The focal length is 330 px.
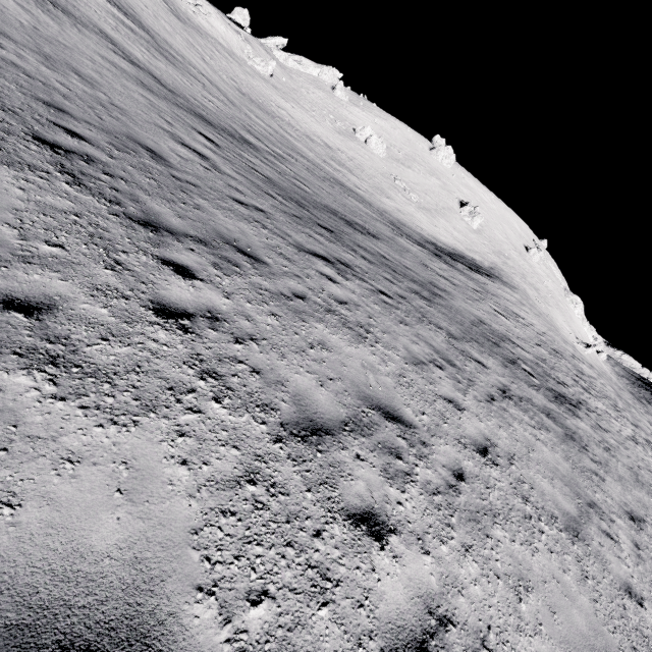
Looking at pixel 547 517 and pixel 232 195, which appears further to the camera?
pixel 232 195

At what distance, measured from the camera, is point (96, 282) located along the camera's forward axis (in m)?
3.67

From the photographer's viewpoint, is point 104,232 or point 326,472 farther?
point 104,232

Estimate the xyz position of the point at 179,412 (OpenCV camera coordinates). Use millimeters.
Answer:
(-1379, 812, 3076)

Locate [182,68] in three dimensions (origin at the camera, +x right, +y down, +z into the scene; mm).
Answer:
(-9934, -17853, 22625)

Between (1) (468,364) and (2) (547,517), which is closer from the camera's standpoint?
(2) (547,517)

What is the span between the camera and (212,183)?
8.73 meters

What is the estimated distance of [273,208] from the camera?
10.4 metres

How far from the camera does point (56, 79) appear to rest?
7.99m

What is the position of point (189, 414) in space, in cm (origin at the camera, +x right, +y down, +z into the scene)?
(-130, 84, 312)

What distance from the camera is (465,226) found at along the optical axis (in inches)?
2479

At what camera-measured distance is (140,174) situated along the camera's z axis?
6484 millimetres

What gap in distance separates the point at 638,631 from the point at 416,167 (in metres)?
74.1

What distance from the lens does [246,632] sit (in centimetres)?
221

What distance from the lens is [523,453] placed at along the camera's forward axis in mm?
7102

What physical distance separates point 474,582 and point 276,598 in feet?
8.38

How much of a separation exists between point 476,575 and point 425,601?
1033 millimetres

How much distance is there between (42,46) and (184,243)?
9416mm

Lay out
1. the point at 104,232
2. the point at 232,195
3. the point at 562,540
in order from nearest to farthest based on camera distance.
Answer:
the point at 104,232, the point at 562,540, the point at 232,195

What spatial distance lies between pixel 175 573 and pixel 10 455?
1333mm

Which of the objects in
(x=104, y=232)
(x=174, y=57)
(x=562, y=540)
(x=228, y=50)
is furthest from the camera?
(x=228, y=50)

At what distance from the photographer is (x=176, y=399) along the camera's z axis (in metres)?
3.15

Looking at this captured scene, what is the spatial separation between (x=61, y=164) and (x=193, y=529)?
575 cm
